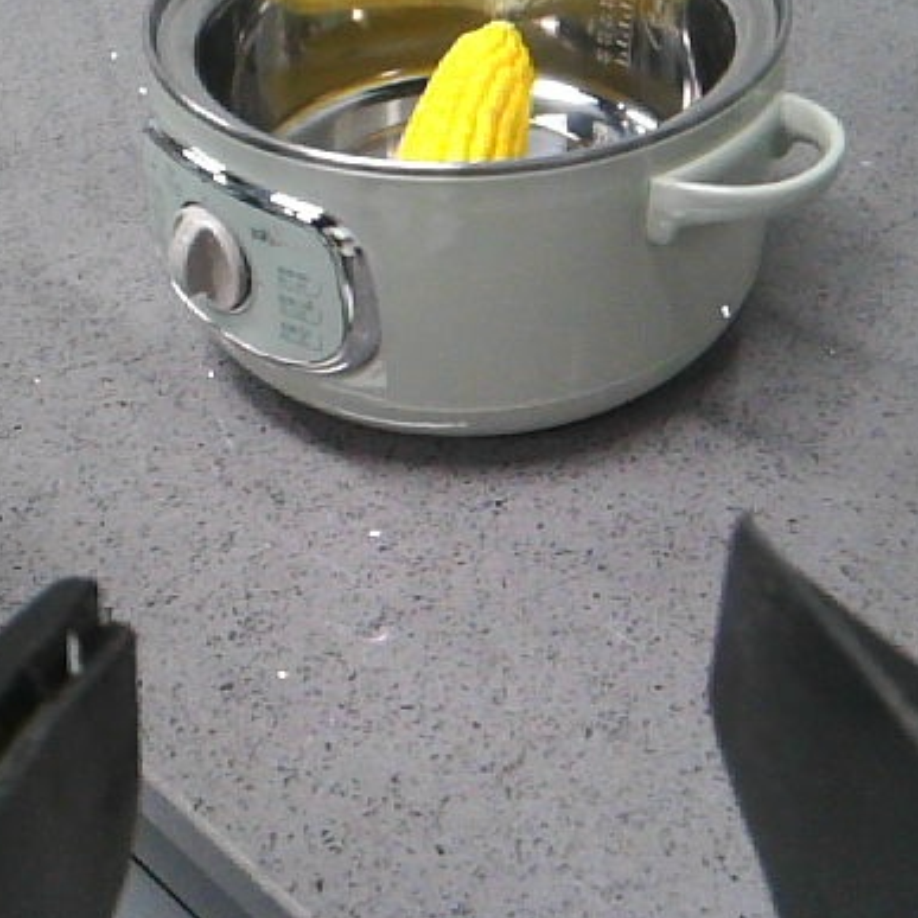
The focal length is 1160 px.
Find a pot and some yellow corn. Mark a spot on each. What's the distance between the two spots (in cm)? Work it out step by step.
Pot: pixel (513, 295), depth ≈ 37.9 cm
Yellow corn: pixel (473, 112), depth ≈ 46.1 cm
Offset across the image ≈ 7.5 cm
Depth offset = 46.1 - 37.9 = 8.2 cm
Straight-line distance = √(offset across the image² + depth offset²) = √(7.5² + 8.2²) = 11.1 cm
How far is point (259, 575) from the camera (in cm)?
40.9
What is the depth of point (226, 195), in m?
0.386
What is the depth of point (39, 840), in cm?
9.2
